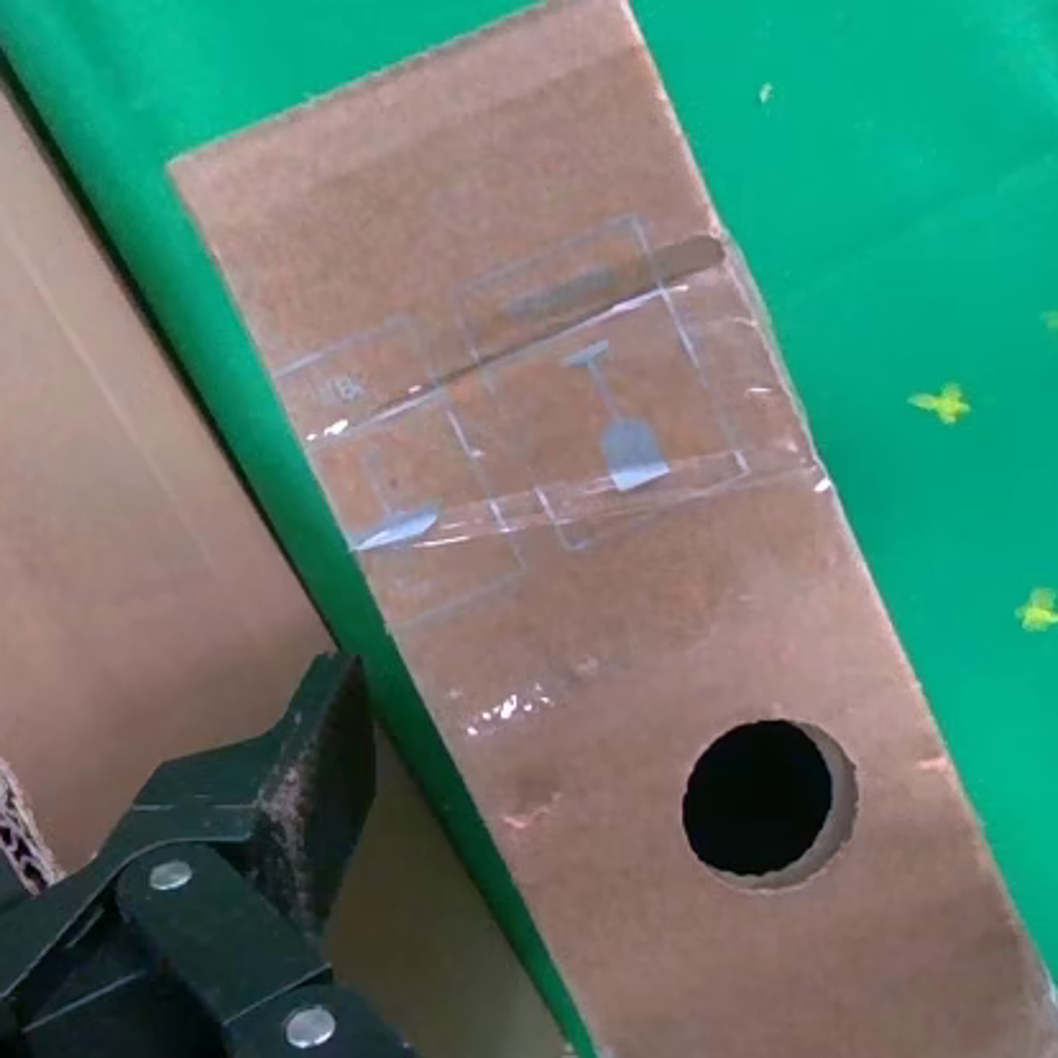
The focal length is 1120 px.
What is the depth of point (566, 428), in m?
0.13
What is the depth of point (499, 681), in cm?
13.2
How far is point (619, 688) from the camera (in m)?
0.13
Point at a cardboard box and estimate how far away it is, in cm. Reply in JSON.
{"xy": [463, 236], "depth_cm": 12.6}
